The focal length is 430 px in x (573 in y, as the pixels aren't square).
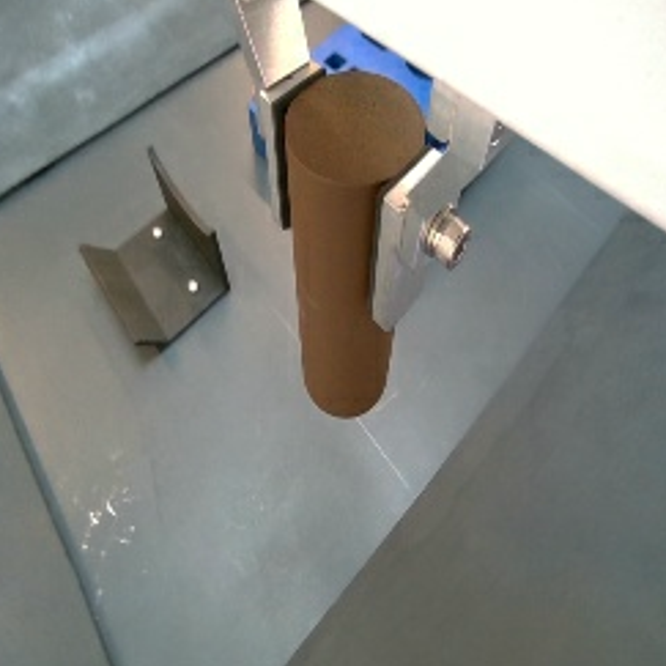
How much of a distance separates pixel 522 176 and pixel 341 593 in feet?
1.370

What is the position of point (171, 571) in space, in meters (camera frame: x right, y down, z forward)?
(-0.136, 0.151, 0.356)

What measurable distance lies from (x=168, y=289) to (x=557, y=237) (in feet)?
1.437

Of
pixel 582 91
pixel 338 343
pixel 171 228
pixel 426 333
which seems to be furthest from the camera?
pixel 171 228

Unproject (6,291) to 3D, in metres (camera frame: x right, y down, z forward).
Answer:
(-0.363, -0.034, 0.463)

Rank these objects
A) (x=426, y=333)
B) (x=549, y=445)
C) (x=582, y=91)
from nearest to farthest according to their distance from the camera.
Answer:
(x=582, y=91) < (x=549, y=445) < (x=426, y=333)

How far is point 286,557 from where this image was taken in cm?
36.0

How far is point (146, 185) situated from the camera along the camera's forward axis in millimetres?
522

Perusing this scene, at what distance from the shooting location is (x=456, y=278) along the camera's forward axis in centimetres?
46.9

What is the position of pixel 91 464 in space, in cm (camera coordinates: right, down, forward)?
(-22.4, 9.2, 39.0)

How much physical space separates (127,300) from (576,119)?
440mm

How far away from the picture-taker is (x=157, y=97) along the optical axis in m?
0.584

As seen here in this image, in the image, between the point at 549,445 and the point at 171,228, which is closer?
the point at 549,445

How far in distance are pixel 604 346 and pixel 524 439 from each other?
0.099m

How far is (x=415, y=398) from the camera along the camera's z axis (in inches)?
16.35

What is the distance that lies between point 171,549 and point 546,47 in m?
0.383

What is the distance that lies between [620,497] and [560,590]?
61mm

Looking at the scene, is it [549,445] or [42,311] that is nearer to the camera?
[549,445]

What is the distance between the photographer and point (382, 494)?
381 millimetres

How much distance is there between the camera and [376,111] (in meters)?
0.125

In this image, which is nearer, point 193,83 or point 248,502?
point 248,502

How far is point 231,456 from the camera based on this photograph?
394mm

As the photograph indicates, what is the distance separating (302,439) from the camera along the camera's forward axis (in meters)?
0.400
